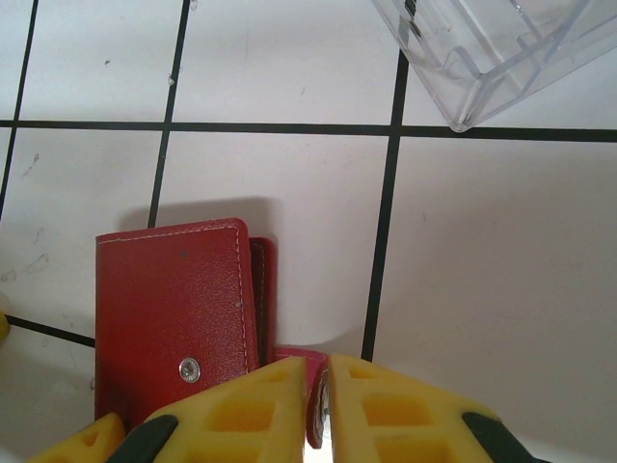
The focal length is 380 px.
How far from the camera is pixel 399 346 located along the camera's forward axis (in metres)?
0.127

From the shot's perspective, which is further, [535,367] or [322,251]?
[322,251]

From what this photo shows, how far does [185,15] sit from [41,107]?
0.092m

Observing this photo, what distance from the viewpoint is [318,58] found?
147mm

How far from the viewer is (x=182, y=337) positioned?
0.441ft

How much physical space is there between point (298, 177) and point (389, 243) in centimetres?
4.3

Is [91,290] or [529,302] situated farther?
[91,290]

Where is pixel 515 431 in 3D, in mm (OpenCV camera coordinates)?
(63, 59, 114)

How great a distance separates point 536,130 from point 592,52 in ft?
0.091

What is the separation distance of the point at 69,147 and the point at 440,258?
0.179m

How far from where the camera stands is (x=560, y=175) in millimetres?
116

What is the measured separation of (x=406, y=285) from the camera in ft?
0.422

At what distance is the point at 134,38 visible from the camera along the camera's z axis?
0.178 metres

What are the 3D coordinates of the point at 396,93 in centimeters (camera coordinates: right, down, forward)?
(3.2, -5.1, 13.6)

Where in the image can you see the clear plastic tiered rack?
(488, 48)

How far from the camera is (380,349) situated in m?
0.129

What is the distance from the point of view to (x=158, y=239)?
140mm
